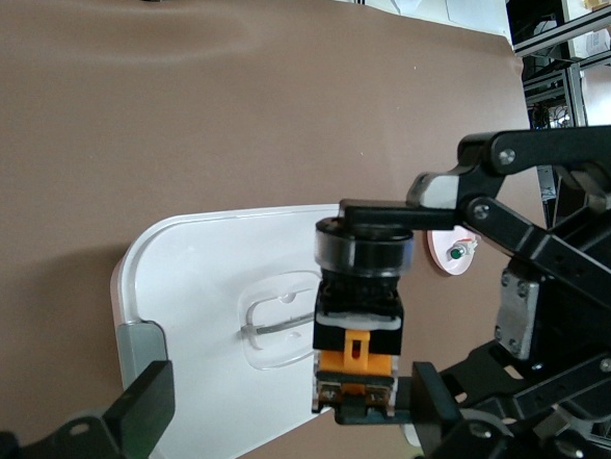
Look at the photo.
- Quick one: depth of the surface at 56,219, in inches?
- 17.2 inches.
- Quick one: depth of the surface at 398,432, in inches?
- 30.0 inches.
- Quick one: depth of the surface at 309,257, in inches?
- 18.1 inches.
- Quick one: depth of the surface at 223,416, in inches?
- 14.8 inches.
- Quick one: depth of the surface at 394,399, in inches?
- 5.6 inches.
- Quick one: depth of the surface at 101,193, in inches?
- 18.4 inches.
